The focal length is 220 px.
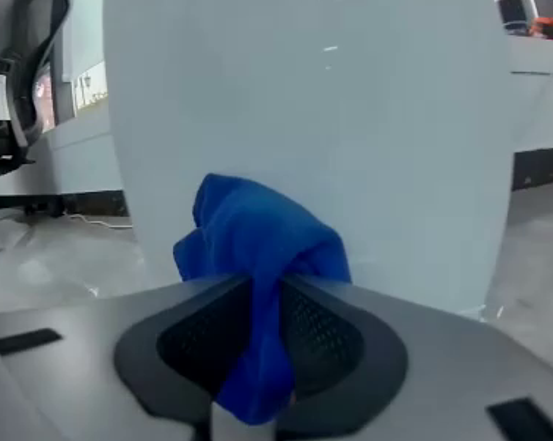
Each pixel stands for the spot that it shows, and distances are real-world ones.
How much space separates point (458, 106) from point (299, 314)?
0.143 m

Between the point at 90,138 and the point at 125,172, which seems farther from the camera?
the point at 90,138

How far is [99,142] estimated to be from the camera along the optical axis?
589mm

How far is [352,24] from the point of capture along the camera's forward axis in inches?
3.43

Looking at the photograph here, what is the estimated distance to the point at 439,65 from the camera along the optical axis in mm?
89

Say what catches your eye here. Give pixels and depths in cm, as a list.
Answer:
- wad [258, 236]: 11.0 cm

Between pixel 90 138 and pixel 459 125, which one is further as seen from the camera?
pixel 90 138

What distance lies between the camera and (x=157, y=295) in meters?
0.081

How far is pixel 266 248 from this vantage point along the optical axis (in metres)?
0.109

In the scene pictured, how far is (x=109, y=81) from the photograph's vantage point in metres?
0.129

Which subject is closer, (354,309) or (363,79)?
(354,309)

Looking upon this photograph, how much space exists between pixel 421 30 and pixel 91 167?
93.0cm

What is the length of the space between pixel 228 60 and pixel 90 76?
145.8cm

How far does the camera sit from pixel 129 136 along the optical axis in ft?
0.480

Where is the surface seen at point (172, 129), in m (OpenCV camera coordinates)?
(-0.074, -0.061, 0.137)

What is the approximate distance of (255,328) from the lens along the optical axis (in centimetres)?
11.8

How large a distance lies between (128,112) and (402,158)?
19.8 centimetres

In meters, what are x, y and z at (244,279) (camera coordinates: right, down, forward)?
(-0.015, 0.028, 0.105)
